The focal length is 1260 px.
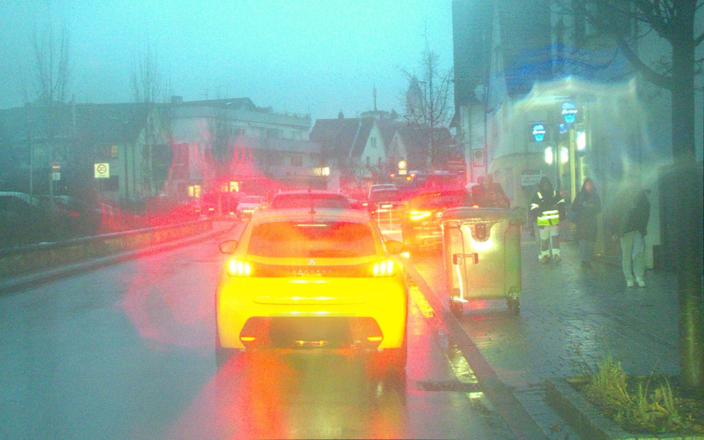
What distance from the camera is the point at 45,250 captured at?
23.9 m

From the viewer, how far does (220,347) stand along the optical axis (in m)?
10.5

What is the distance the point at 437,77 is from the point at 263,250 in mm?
25234

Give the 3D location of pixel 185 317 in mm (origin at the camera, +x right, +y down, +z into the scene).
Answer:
(-1368, 845, 10492)

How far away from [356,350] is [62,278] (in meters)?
12.9

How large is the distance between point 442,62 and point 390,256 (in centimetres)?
2473

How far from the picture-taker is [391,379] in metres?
10.5

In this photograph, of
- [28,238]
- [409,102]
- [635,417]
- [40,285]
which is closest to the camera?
[635,417]

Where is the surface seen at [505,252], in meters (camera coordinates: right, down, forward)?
(1.90, 0.45, 15.30)

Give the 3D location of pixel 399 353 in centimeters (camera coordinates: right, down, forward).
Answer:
(42, 116, 1060)

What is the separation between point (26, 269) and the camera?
22.5m

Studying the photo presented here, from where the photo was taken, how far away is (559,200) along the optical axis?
84.4ft

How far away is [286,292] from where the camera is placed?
10.5m

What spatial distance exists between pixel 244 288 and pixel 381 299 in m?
1.16

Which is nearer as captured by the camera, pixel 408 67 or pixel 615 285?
pixel 615 285

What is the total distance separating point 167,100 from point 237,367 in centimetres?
3360

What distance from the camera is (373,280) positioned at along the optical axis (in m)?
10.6

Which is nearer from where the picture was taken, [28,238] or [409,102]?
[28,238]

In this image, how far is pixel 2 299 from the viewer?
18.2m

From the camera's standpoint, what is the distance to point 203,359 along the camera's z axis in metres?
10.4

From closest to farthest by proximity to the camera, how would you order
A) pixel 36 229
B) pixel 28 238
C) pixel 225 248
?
pixel 225 248 < pixel 28 238 < pixel 36 229

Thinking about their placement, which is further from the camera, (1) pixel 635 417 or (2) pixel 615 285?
(2) pixel 615 285

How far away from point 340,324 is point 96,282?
12.9 metres
